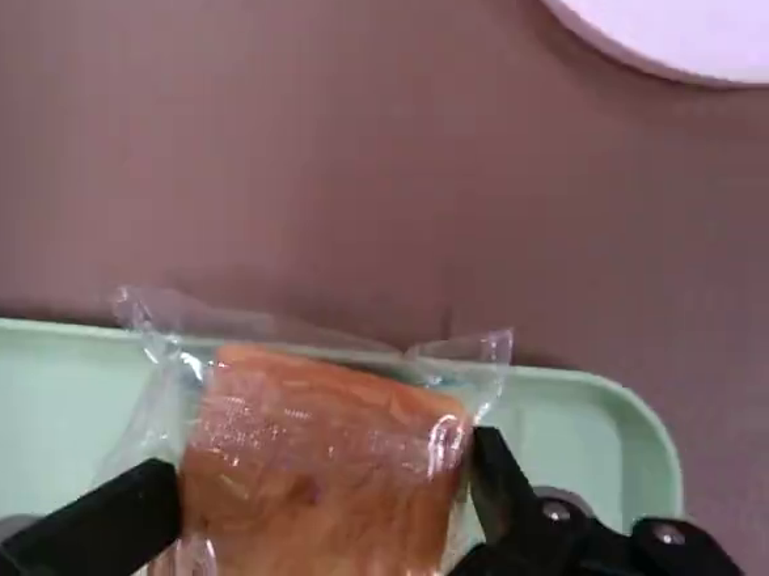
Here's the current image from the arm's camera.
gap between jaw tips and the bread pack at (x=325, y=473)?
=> 1.2 inches.
